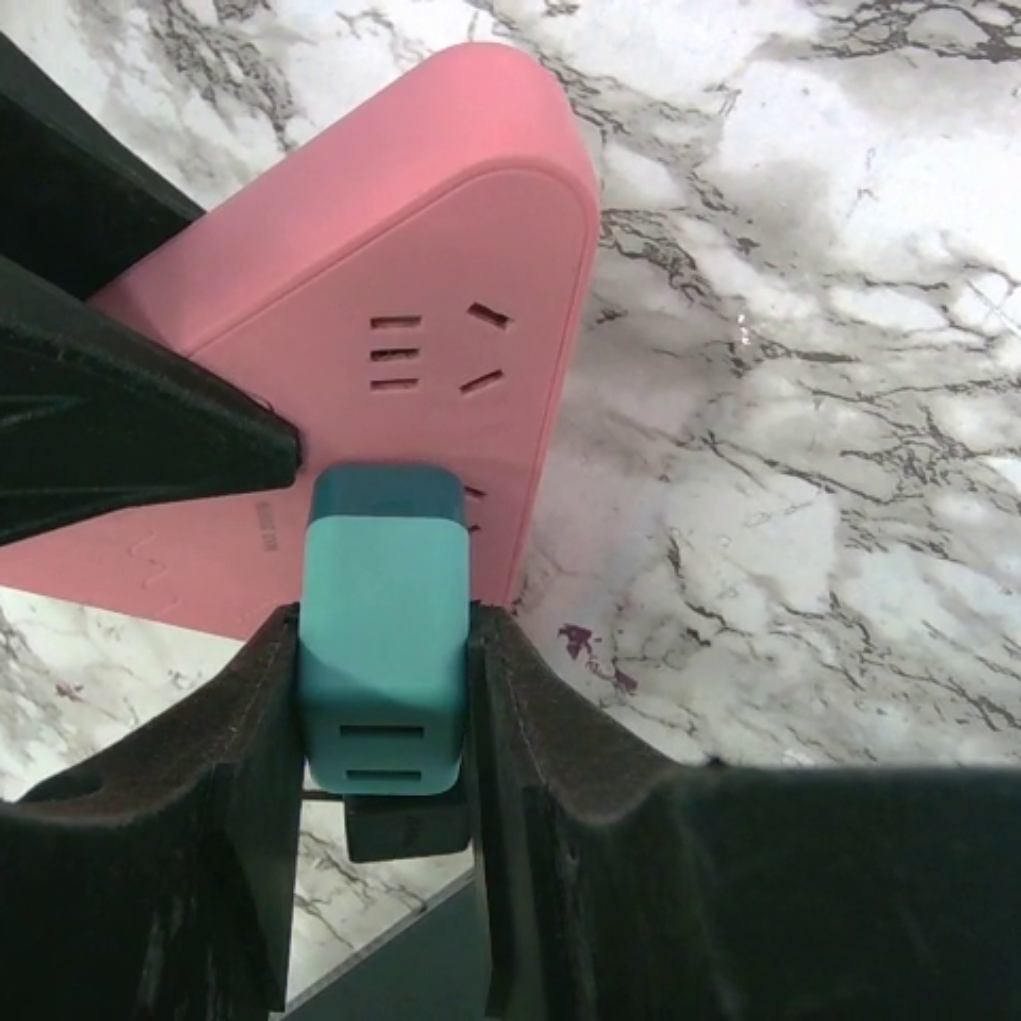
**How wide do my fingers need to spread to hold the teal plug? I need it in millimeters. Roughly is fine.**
About 25 millimetres.

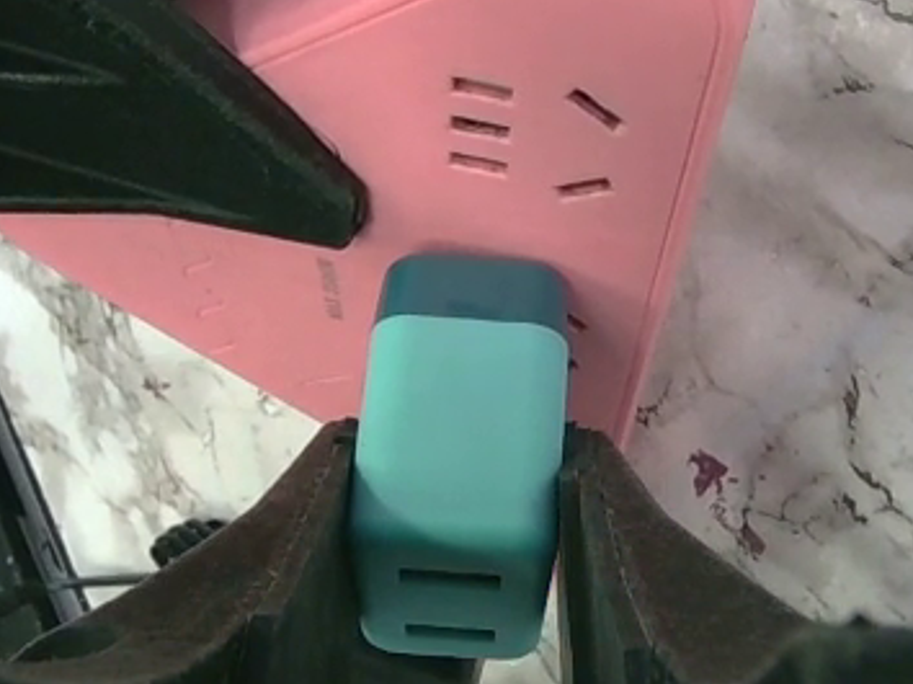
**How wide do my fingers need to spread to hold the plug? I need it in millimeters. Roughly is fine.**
About 25 millimetres.

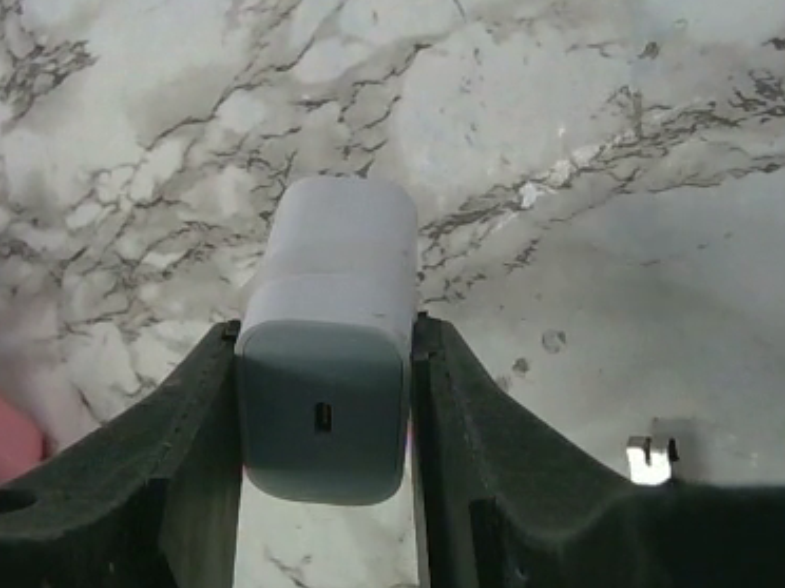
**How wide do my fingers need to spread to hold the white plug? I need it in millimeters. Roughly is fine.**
About 26 millimetres.

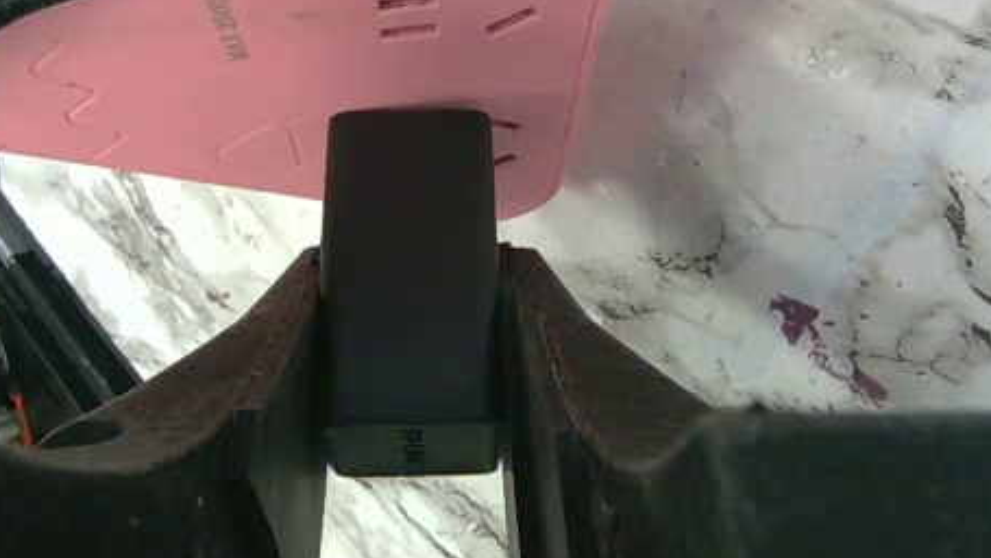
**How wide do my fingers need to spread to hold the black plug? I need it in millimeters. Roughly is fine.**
About 25 millimetres.

